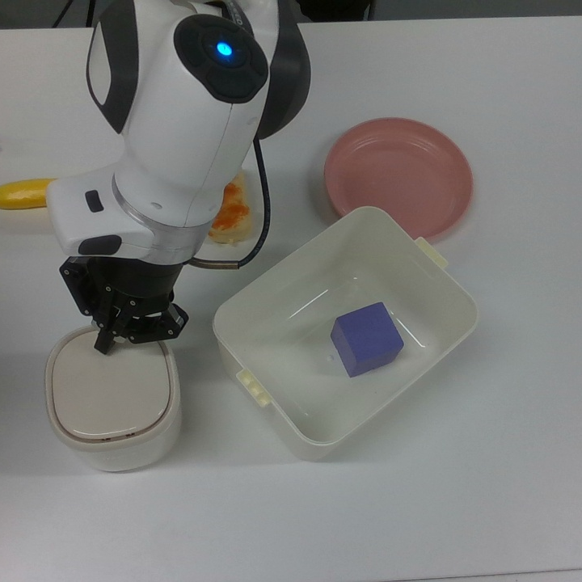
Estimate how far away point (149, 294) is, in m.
0.617
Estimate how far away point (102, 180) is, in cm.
56.1
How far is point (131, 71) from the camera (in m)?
0.509
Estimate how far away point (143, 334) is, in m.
0.680
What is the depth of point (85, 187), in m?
0.556
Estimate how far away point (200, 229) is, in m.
0.559
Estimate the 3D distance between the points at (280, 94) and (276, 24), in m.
0.056
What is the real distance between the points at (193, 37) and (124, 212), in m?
0.143
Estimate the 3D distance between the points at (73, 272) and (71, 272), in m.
0.002
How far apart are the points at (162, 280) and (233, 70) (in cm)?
20.2
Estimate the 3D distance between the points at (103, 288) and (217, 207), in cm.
15.2
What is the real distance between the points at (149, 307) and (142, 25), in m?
0.247
